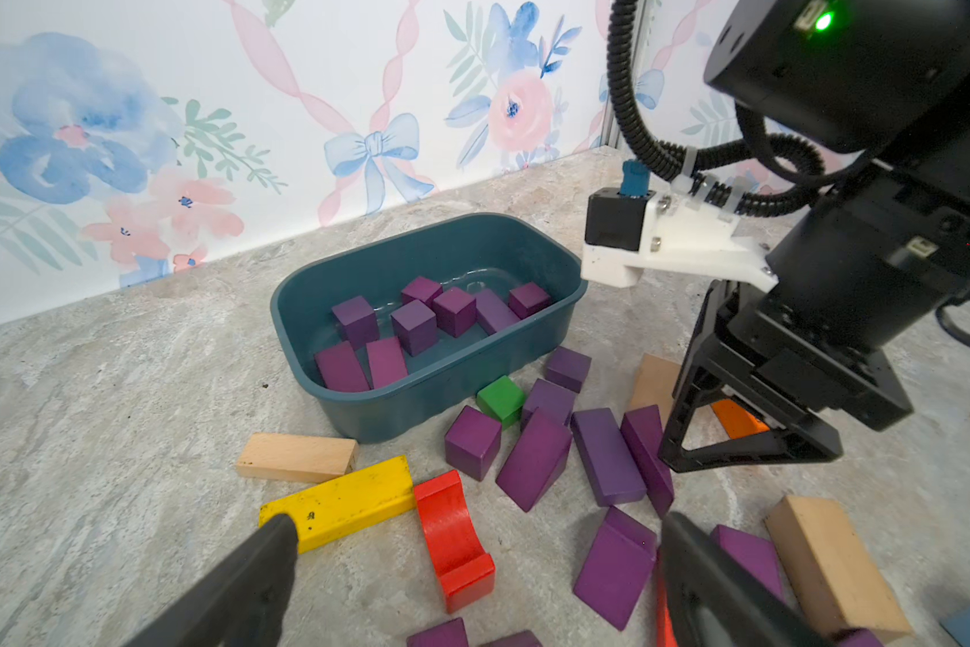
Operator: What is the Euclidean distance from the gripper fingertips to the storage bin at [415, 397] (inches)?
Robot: The storage bin at [415, 397] is 6.5 inches away.
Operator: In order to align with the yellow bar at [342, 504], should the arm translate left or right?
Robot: left
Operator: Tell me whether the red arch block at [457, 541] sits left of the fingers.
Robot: Yes
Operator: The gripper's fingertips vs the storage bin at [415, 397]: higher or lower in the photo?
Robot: The gripper's fingertips are lower in the photo.
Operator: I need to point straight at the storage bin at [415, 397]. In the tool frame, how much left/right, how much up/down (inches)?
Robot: Move the gripper 1.7 inches left and 3.1 inches down.
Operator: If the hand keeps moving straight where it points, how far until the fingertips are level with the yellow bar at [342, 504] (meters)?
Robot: Estimated 0.095 meters.
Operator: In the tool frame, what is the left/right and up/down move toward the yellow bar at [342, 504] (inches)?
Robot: To line the gripper up with the yellow bar at [342, 504] in its own frame, it should move 3.3 inches left and 4.6 inches down.
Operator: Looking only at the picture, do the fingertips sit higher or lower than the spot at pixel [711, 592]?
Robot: In the picture, the fingertips appear higher than the spot at pixel [711, 592].
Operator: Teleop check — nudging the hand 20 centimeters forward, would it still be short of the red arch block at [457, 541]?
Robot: No
